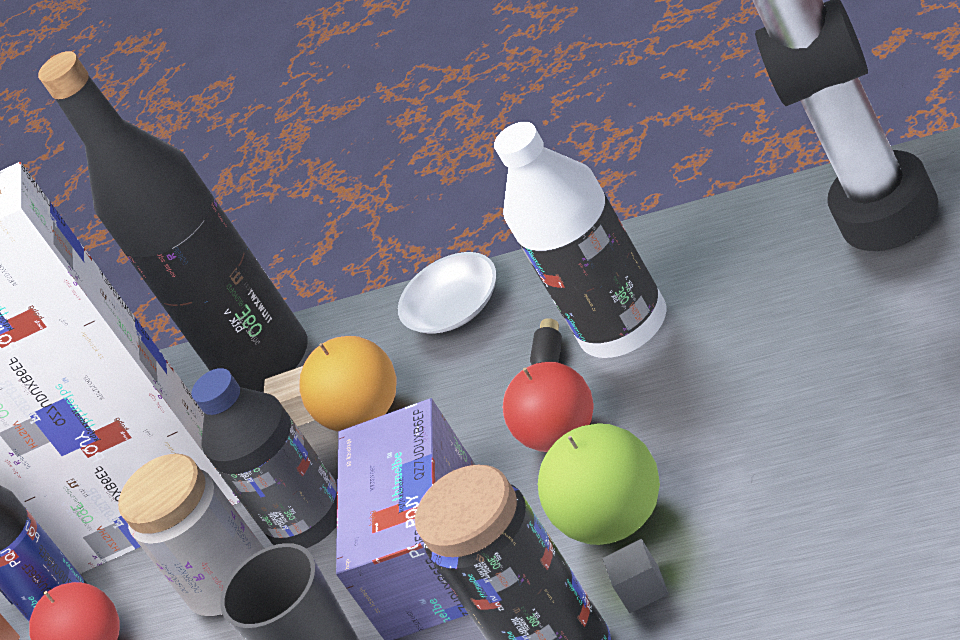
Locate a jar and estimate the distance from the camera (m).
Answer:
(187,528), 1.863 m

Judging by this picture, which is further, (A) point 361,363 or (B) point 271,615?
(A) point 361,363

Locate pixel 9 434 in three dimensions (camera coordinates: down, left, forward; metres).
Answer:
(0.079, 0.325, 1.931)

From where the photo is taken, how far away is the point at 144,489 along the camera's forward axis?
1.880 m

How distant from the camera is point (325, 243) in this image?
12.222ft

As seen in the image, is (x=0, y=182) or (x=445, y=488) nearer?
(x=445, y=488)

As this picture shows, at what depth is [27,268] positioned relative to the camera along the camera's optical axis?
1847 millimetres

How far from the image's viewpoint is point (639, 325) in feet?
6.291

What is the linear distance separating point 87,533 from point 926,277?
621 millimetres

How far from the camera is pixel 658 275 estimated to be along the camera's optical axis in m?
1.971

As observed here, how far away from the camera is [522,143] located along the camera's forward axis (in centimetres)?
183.6

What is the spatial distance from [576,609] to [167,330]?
6.911ft

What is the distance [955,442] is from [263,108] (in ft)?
7.879

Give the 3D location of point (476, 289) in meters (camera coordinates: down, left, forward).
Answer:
(-0.022, 0.003, 2.044)

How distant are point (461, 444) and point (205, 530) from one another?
182mm

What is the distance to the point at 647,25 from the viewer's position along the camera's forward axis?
12.308 feet

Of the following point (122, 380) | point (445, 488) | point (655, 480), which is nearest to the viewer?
point (445, 488)

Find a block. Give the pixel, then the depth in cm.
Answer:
(635, 576), 173.5 cm

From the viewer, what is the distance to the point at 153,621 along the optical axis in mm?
1949
